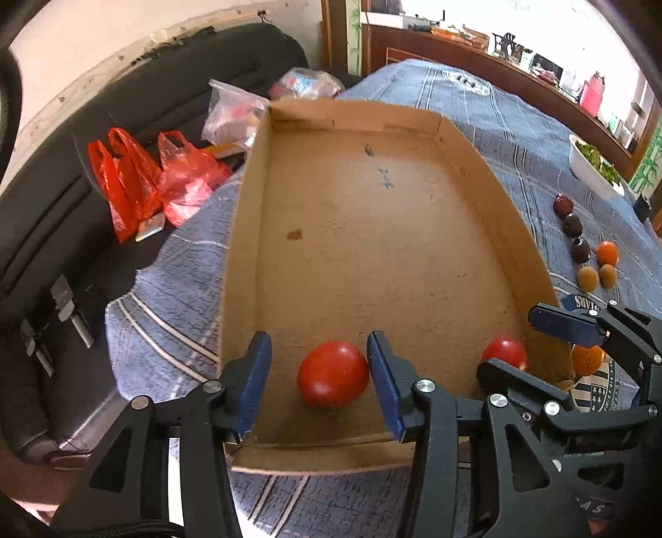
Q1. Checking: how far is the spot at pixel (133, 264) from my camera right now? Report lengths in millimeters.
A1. 611 mm

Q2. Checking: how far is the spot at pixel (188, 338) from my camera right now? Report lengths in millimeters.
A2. 129 mm

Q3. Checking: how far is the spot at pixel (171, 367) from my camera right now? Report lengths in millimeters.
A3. 119 mm

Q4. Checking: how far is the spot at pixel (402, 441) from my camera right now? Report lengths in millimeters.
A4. 65 mm

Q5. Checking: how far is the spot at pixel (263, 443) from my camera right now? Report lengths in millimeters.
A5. 112 mm

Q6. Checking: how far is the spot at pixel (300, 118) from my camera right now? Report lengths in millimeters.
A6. 246 mm

